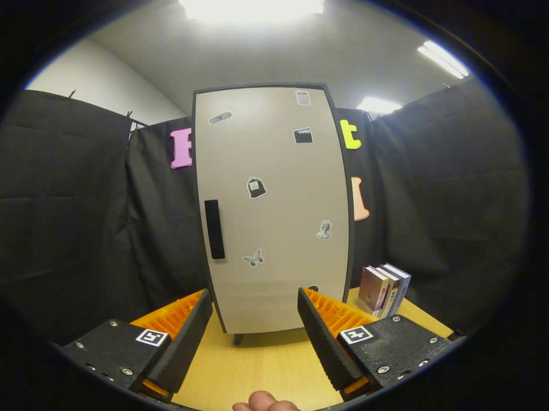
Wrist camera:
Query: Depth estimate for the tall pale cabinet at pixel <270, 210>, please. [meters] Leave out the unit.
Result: 0.407
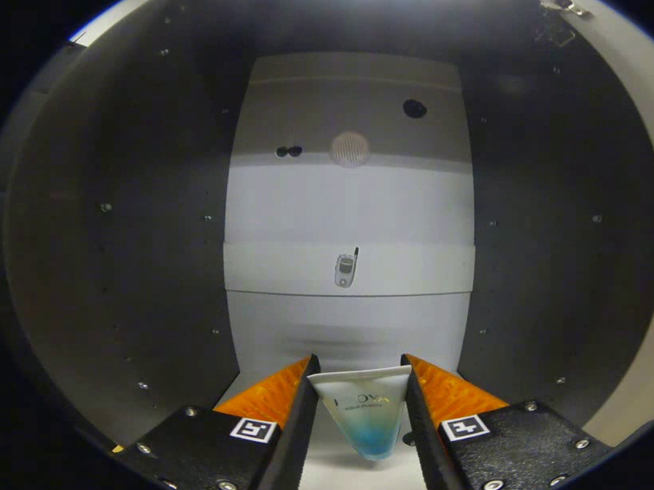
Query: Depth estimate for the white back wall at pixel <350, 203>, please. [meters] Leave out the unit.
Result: 0.267
